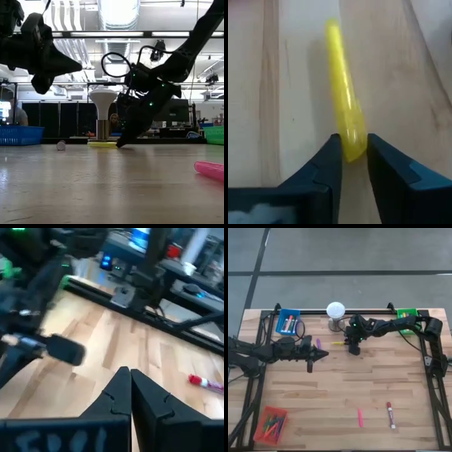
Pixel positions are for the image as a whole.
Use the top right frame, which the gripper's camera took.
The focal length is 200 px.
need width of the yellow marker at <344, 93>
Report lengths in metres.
0.011 m.

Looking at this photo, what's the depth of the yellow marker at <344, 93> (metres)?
0.097 m.

